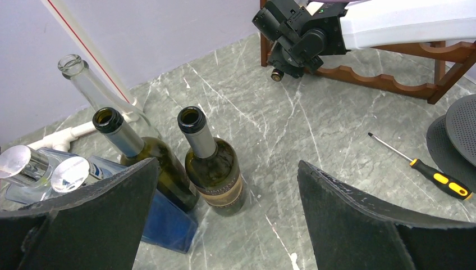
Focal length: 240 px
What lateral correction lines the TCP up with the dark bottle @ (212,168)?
Left 2.7 cm
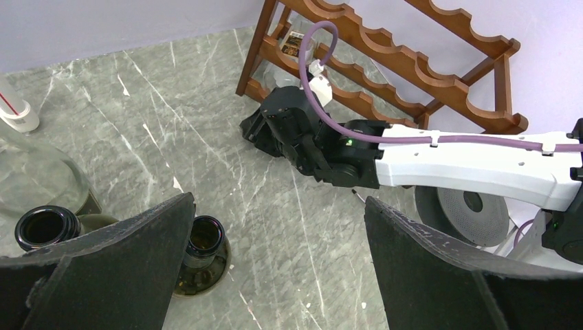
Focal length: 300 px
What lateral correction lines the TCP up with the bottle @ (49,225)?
Left 13.7 cm
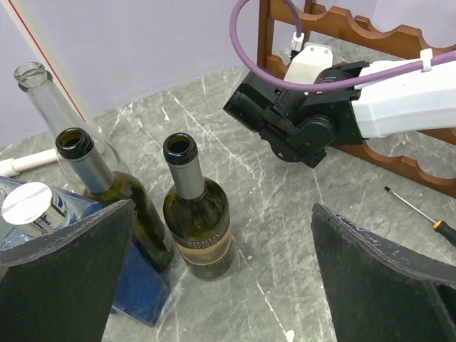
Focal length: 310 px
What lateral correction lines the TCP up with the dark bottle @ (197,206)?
Left 3.4 cm
